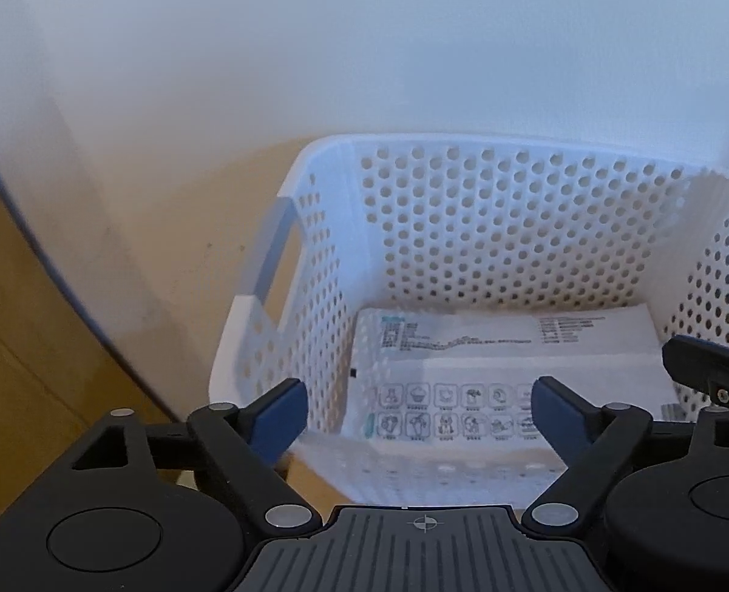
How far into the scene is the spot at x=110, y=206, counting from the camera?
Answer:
37.9 centimeters
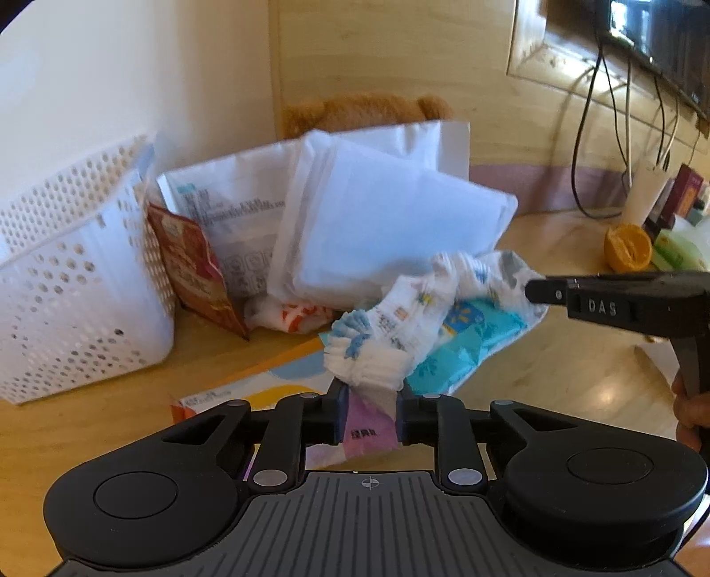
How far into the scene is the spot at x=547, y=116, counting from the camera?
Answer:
33.1 centimeters
